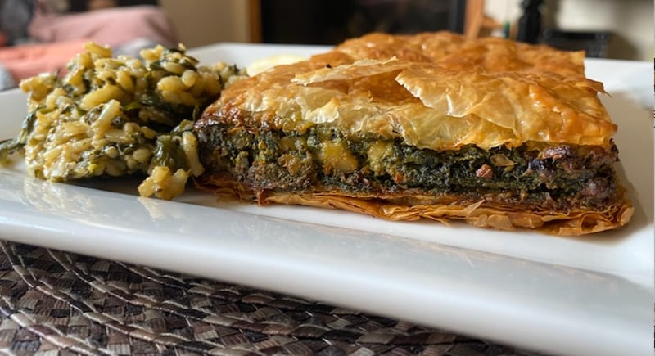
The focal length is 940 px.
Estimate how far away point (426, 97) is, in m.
0.22
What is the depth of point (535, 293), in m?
0.17
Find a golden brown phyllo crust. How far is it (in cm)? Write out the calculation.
Location: (422, 133)
Opposite edges: (199, 123), (615, 146)
Span in pixels = √((615 − 199)² + (146 − 123)²) = 417 px
True span ≈ 10.1 cm
Distance = focal length × true span / span in pixels = 940 × 10.1 / 417 = 22.8 cm
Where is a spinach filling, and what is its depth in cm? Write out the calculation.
Location: (407, 167)
Opposite edges: (201, 154), (613, 180)
Span in pixels = √((613 − 201)² + (180 − 154)²) = 413 px
True span ≈ 9.9 cm
Distance = focal length × true span / span in pixels = 940 × 9.9 / 413 = 22.5 cm
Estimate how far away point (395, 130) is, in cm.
22.2
